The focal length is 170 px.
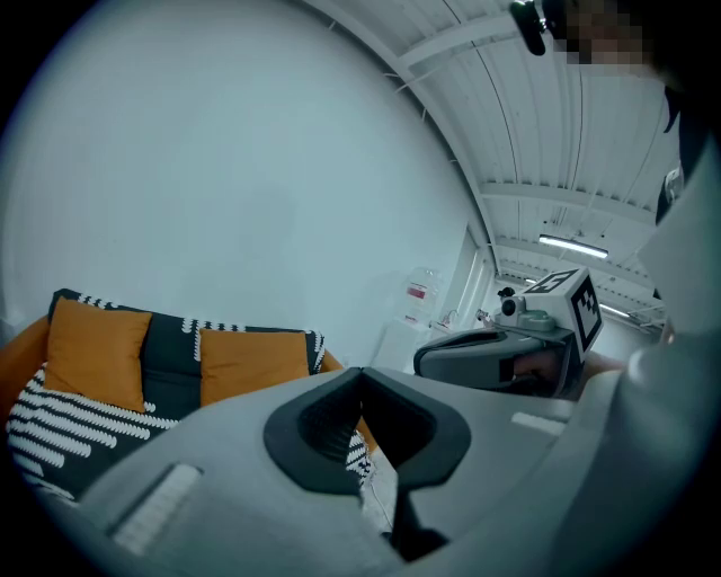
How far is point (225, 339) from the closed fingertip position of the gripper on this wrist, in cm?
76.5

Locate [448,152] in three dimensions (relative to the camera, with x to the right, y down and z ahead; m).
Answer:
(1.087, -1.585, 1.565)

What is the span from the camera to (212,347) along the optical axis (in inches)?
21.74

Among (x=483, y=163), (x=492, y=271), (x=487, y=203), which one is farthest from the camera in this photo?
(x=492, y=271)

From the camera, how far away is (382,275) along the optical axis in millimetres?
1317

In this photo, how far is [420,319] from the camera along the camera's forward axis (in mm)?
1290

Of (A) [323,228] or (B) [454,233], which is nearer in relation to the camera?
(A) [323,228]

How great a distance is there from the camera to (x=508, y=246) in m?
3.124

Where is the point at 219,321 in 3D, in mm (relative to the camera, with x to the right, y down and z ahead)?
(-664, 171, 681)

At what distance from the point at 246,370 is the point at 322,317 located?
55.0cm

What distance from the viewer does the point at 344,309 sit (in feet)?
3.787

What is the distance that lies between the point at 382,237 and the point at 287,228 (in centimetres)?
68.3

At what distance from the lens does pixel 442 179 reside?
1571mm

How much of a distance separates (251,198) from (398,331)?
130.6 centimetres

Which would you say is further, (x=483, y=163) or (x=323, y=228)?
(x=483, y=163)

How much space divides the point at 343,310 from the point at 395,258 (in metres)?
0.613

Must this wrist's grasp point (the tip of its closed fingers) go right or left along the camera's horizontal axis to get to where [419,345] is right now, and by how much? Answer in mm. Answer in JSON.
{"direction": "right", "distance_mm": 495}

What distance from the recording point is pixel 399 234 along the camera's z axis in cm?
133.1

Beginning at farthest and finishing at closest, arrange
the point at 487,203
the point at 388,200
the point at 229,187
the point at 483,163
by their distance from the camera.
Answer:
the point at 487,203
the point at 483,163
the point at 388,200
the point at 229,187

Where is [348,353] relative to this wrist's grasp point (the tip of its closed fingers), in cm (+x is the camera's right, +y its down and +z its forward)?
(-7.4, 47.5, 117.7)

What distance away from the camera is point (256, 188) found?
651mm

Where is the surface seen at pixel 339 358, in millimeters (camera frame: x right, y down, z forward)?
(-133, 557, 1240)

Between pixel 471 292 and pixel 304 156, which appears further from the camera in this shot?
pixel 471 292

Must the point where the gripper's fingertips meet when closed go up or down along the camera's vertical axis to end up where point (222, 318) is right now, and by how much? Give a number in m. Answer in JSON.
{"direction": "down", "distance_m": 0.102}

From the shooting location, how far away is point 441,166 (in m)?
1.511

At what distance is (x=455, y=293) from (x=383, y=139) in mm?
3024

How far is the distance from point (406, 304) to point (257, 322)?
107.8 cm
